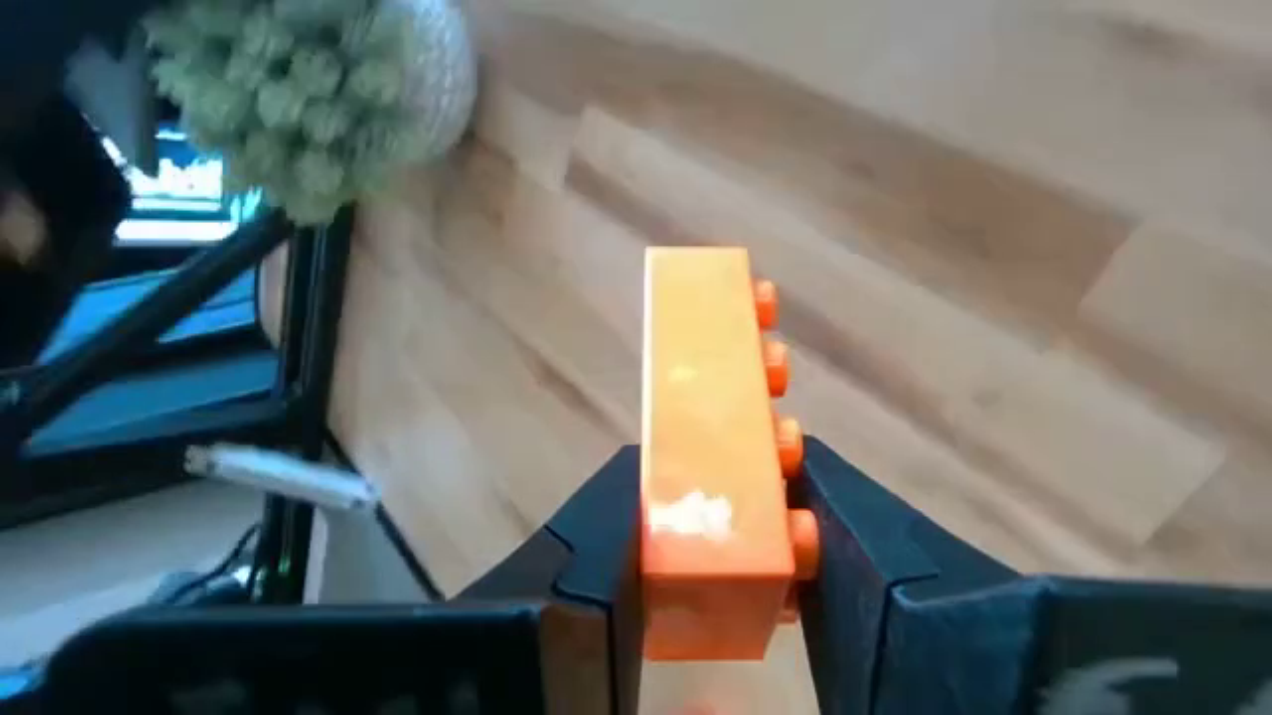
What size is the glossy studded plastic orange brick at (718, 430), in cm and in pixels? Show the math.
Real size: about 6.8 cm
Endpoints: (718, 249), (718, 658)
Apparent size = 658 - 249 = 409 px
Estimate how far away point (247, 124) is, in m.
0.30
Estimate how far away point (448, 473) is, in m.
0.44
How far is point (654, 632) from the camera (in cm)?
9.0
